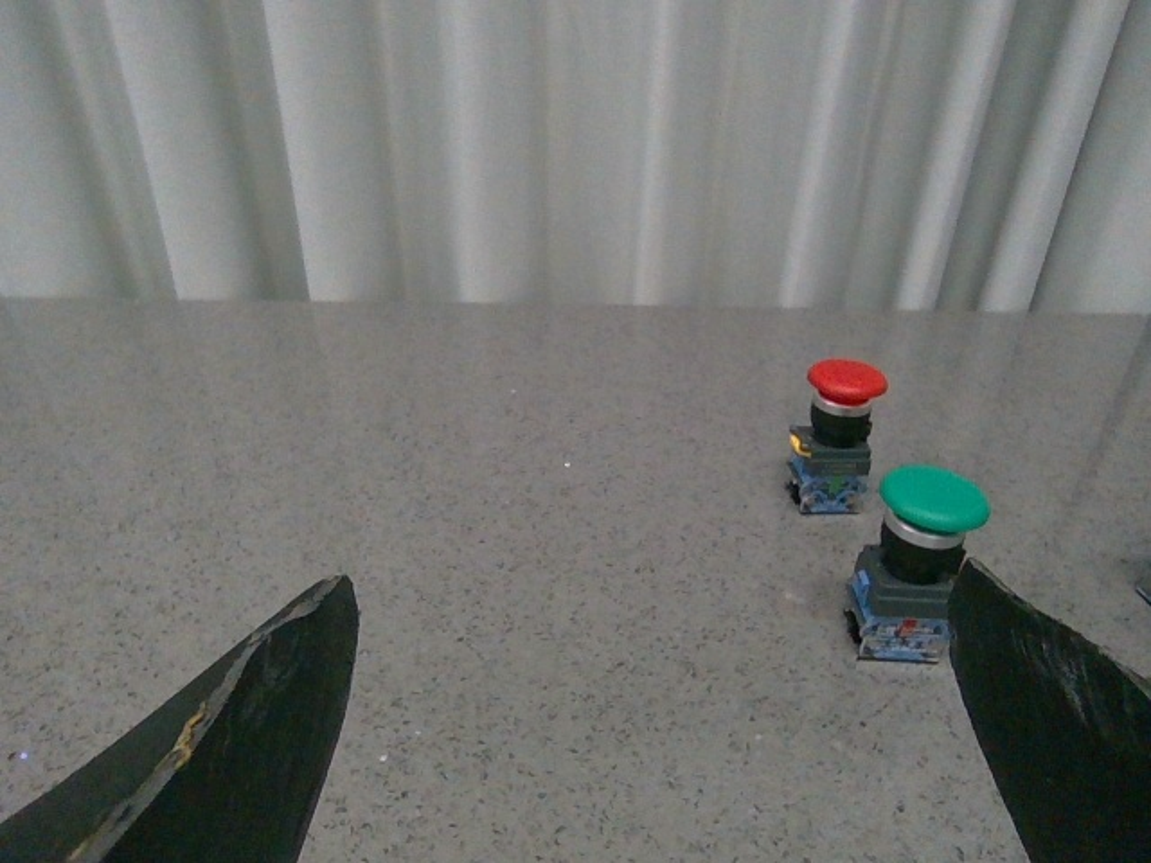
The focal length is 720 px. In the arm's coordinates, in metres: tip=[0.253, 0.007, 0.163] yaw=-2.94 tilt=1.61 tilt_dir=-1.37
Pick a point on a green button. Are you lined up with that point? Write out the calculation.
Green button: at (918, 563)
Going straight down, the gripper lands: below the image
Gap right in the image: about 0.123 m
Gap up in the image: about 0.136 m
Image right, in the arm's axes = (cos(yaw), sin(yaw)) = (cos(-2.94), sin(-2.94)) = (-0.980, -0.200)
Image up, in the arm's axes = (-sin(yaw), cos(yaw)) = (0.200, -0.980)
Move = gap right * image right + gap up * image up = 0.123 * (-0.980, -0.200) + 0.136 * (0.200, -0.980) = (-0.093, -0.158) m
Goal = tip + move = (0.253, 0.007) + (-0.093, -0.158) = (0.160, -0.151) m
Length of the move = sqrt((-0.093)^2 + (-0.158)^2) = 0.183 m
Lined up (within 0.02 m)? 0.183 >= 0.02, so no
